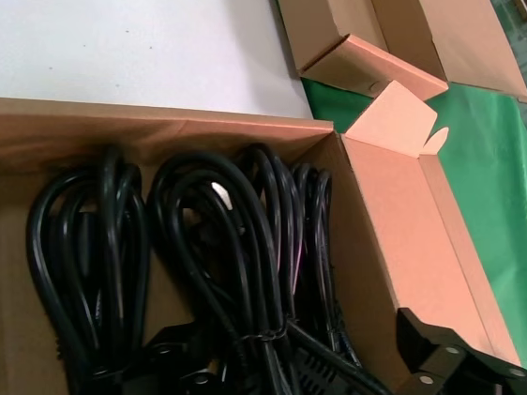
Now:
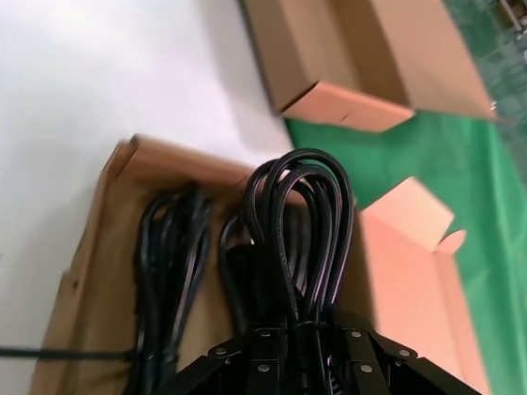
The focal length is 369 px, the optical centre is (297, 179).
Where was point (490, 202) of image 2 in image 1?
[519, 193]
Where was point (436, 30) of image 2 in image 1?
[470, 1]
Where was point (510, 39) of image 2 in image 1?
[524, 36]
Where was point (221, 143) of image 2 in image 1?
[232, 100]
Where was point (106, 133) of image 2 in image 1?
[91, 73]
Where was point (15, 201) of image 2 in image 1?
out of view
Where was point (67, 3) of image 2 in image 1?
out of view
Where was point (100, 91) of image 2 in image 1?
[87, 23]
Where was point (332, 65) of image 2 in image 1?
[357, 29]
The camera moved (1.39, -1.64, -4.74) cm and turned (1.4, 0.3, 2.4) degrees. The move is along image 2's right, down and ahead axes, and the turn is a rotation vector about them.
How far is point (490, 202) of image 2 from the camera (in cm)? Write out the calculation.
Same point in image 1: (519, 193)
Lens distortion: small
With the camera's turn undone = (519, 193) rotated by (-1.4, -0.3, -2.4) degrees = (517, 193)
Shift in x = 517 - 490 = 27 px
Pixels from centre = 517 - 297 = 220 px
Depth = (focal length * move right - pixels from centre * move ahead) / shift = (369 * 1.39 - 220 * (-4.74)) / 27 = (512.91 - (-1042.8)) / 27 = 1555.71 / 27 = 57.6 cm
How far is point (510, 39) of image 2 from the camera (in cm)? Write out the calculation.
Same point in image 1: (524, 36)
Lens distortion: small
With the camera's turn undone = (524, 36) rotated by (-1.4, -0.3, -2.4) degrees = (513, 38)
Shift in x = 513 - 510 = 3 px, too small to triangulate
Depth ≈ 427.6 cm
